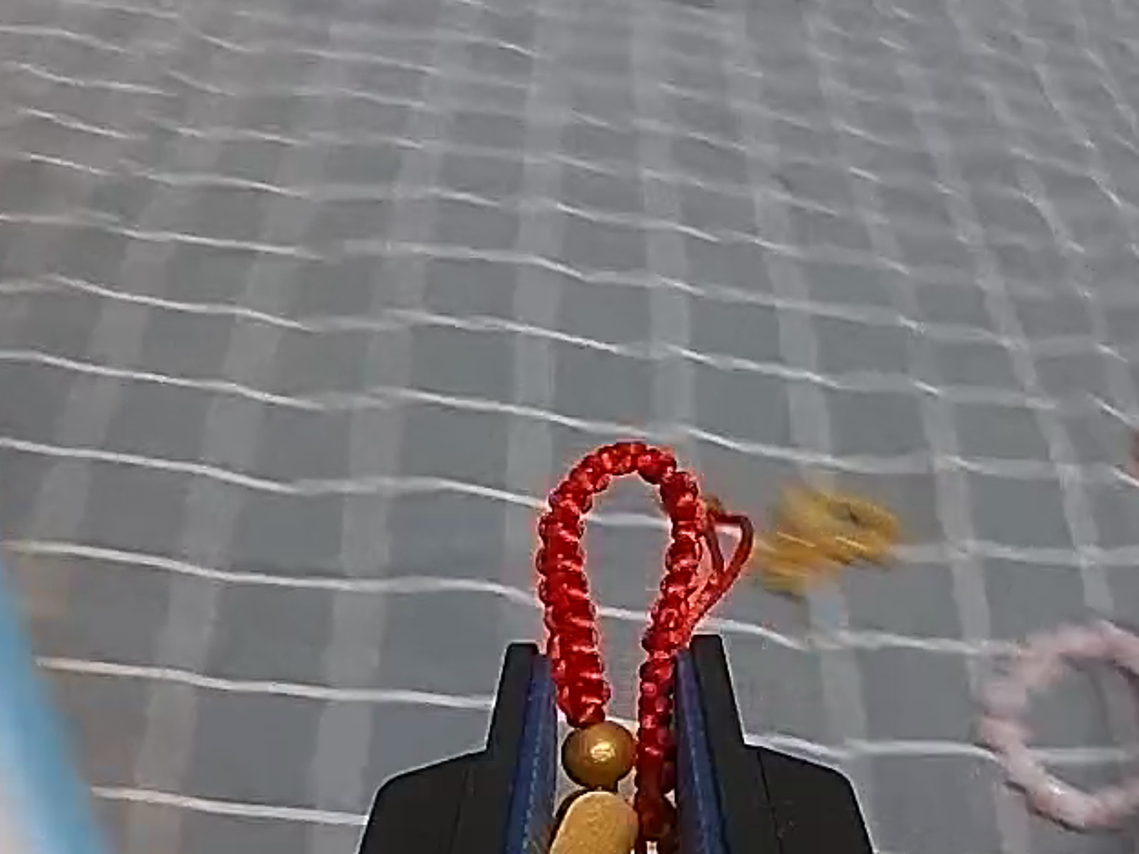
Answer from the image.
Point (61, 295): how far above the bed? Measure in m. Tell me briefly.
It's 0.000 meters up.
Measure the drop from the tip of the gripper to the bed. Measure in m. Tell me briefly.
The tips are 0.166 meters up.
